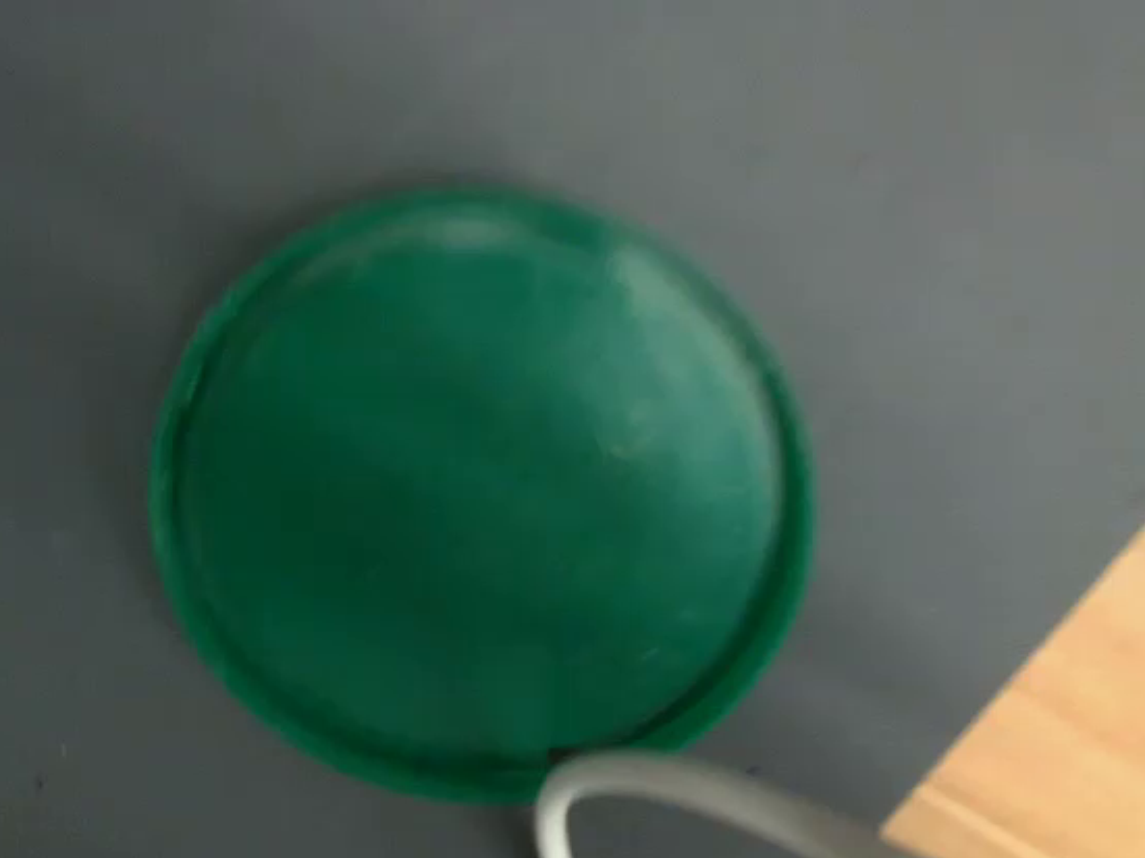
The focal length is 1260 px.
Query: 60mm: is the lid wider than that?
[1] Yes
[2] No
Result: 1
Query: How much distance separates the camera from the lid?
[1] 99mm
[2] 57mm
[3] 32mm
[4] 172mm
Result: 4
